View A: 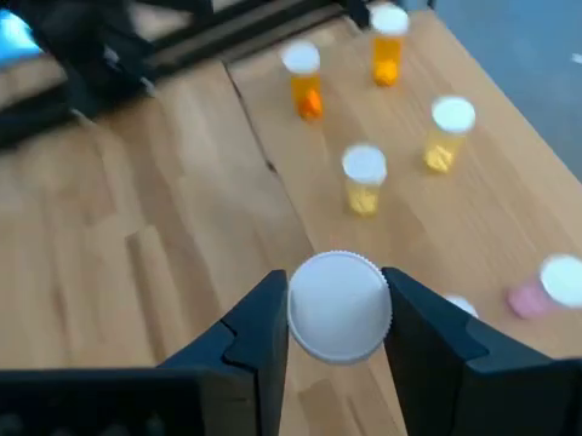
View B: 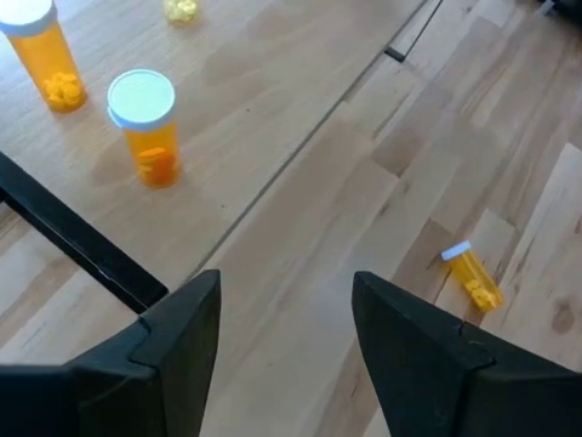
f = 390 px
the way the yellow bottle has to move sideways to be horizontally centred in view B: right.
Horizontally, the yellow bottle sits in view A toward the right.
